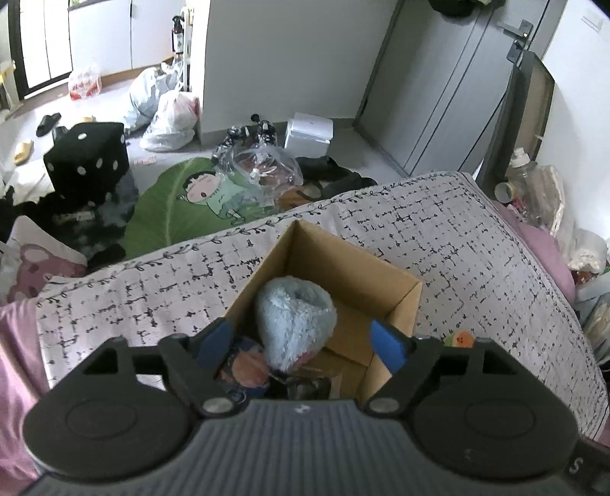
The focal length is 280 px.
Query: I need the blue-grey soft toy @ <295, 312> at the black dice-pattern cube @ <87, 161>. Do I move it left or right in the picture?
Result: Left.
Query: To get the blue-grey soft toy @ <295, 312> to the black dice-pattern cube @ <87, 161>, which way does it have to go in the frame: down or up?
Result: Up.
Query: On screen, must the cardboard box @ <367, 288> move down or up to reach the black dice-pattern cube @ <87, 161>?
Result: Up.
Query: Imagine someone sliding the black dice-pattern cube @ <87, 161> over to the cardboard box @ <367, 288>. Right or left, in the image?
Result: Right.
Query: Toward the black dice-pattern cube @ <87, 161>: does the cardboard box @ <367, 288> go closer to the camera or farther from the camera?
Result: Farther.
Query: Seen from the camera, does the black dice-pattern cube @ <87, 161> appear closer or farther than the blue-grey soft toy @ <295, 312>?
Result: Farther.
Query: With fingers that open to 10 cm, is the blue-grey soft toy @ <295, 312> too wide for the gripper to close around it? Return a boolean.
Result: False
